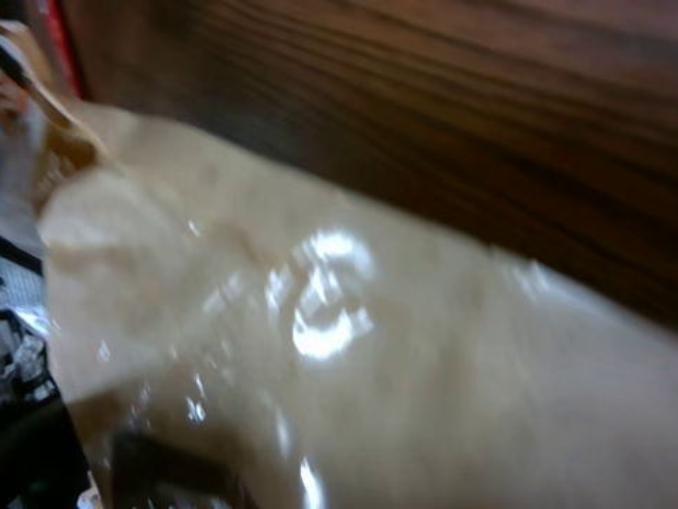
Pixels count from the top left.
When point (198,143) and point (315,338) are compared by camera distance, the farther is point (198,143).
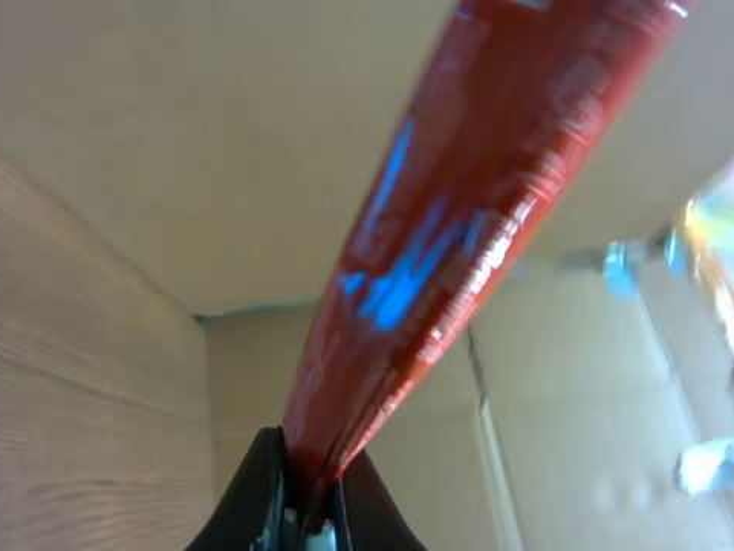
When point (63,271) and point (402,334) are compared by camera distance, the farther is point (63,271).
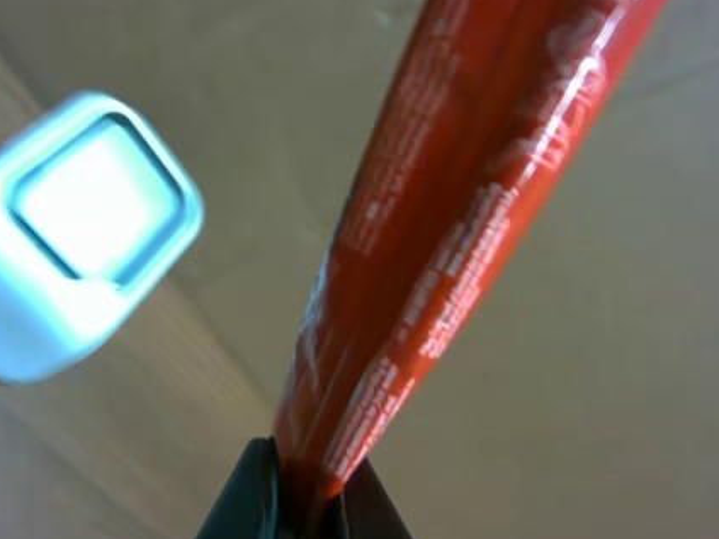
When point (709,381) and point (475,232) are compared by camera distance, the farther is point (709,381).
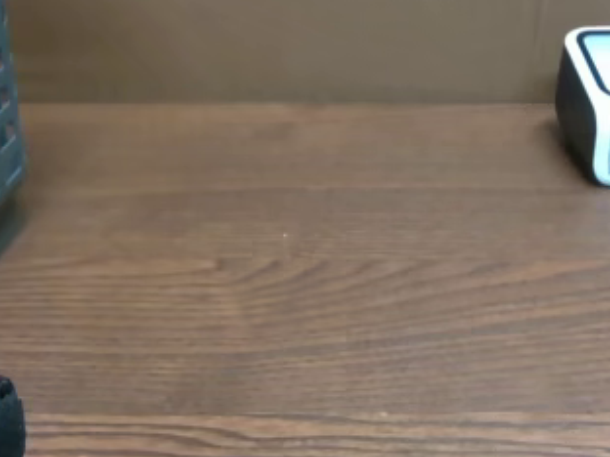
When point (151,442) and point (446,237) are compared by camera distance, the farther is point (446,237).
